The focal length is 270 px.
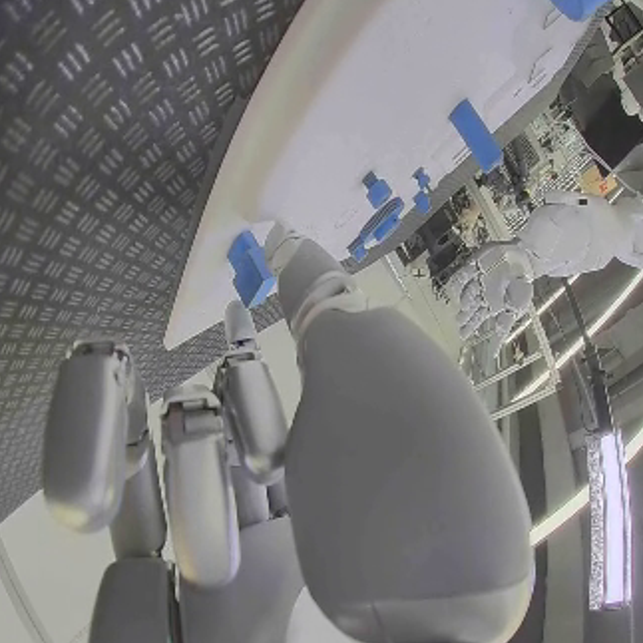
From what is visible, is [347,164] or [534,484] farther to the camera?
[534,484]

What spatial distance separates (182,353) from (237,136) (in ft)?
0.59

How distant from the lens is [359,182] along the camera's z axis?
6.08 inches

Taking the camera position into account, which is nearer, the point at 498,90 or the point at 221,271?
the point at 221,271

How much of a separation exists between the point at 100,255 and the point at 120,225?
0.01 m

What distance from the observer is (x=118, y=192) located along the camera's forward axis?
6.5cm

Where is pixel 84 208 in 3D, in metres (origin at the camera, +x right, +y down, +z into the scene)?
(-0.068, -0.029, 0.059)

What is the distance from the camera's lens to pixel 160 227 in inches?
3.63

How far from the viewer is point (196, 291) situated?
0.14 metres

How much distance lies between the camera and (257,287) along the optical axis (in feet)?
0.41

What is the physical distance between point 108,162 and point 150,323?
0.10m

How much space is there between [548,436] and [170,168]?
3.37 metres

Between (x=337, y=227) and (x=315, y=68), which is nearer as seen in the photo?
(x=315, y=68)

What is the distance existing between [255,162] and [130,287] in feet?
0.23

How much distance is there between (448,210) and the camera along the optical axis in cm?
196.2

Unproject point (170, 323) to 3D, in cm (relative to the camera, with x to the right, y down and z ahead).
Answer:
(-9.3, -0.1, 15.2)

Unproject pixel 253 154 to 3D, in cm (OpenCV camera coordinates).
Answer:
(-2.3, -4.7, 8.7)

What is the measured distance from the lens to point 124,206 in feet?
0.23

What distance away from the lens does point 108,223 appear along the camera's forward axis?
7.0 cm

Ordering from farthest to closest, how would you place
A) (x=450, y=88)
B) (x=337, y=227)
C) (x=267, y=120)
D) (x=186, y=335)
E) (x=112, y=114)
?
(x=337, y=227)
(x=186, y=335)
(x=450, y=88)
(x=267, y=120)
(x=112, y=114)

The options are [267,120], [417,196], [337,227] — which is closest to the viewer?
[267,120]

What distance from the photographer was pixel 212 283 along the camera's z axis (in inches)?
5.97

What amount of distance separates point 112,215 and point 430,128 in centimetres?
16.7
